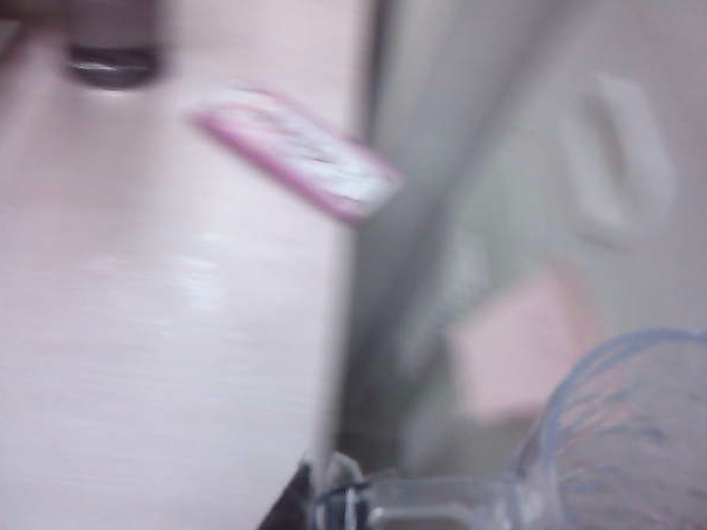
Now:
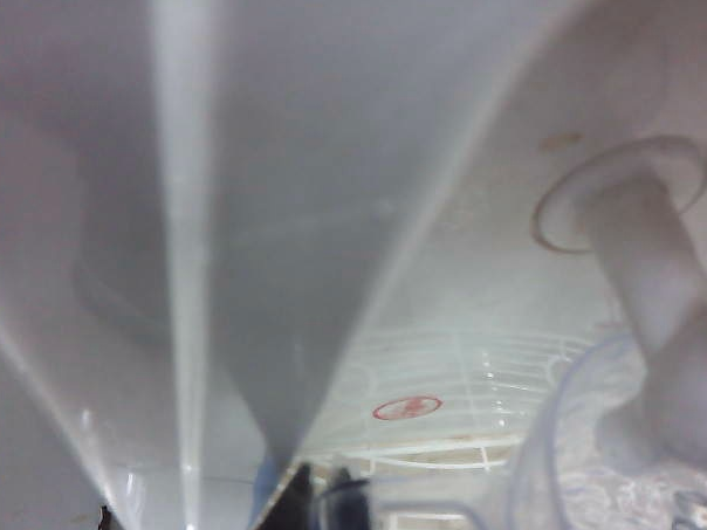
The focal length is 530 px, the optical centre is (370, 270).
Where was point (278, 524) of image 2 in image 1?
on the gripper
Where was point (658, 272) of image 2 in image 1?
out of view
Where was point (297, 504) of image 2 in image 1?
on the gripper
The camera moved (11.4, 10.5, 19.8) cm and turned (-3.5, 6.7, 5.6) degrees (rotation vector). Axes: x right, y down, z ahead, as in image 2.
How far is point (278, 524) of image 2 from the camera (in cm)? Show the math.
In image 1: it moves with the camera, so can't triangulate
Depth: about 8.0 cm
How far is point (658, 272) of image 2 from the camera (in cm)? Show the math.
In image 1: out of view, so can't triangulate
Depth: about 9.6 cm
